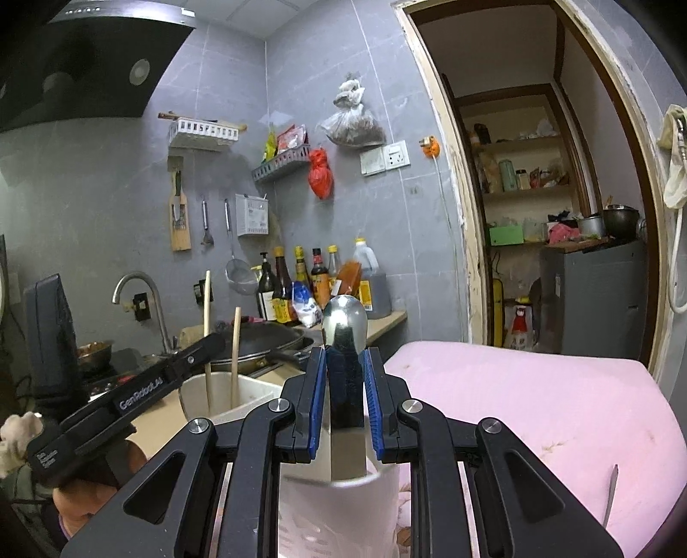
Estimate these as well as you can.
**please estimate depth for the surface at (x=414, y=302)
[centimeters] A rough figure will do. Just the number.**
82

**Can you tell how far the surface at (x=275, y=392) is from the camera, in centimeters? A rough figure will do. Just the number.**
18

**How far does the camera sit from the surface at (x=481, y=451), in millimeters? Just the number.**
59

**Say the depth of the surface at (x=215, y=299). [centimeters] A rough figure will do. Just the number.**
86

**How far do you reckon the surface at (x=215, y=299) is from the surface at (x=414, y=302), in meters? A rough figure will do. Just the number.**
0.68

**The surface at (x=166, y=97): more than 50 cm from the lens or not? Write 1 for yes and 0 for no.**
1

